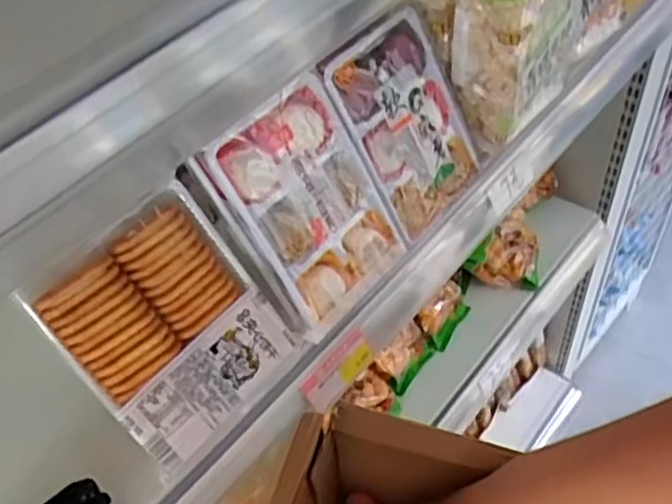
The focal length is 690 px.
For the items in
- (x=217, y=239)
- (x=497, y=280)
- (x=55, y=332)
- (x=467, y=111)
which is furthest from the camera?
(x=497, y=280)

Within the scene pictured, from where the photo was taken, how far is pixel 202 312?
0.486 meters

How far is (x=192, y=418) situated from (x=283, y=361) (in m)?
0.080

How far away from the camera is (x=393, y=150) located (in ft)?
1.861

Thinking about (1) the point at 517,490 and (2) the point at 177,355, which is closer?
(1) the point at 517,490

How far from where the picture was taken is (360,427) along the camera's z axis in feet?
1.448

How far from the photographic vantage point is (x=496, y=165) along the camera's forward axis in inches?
25.45

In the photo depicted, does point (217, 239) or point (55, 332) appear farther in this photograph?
point (217, 239)

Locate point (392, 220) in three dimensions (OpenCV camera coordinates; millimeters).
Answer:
(47, -26, 570)

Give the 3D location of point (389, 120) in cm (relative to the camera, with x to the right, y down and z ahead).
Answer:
(4.3, -10.7, 55.9)

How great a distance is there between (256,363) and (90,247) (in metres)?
0.142

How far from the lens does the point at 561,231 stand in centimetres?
113.6

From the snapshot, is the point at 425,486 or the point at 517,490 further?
the point at 425,486

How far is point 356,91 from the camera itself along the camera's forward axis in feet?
1.743

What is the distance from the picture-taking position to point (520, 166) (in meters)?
0.666

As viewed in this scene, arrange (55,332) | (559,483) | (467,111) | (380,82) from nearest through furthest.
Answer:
(559,483), (55,332), (380,82), (467,111)

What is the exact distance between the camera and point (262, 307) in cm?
50.6

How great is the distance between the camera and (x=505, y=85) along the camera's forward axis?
595 mm

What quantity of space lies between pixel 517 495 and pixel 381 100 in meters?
0.318

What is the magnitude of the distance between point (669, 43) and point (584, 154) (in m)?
0.212

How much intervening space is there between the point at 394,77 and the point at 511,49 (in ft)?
0.326

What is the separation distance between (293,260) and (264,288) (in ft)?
0.101

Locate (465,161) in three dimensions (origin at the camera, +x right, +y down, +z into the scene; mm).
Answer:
(117, -82, 621)
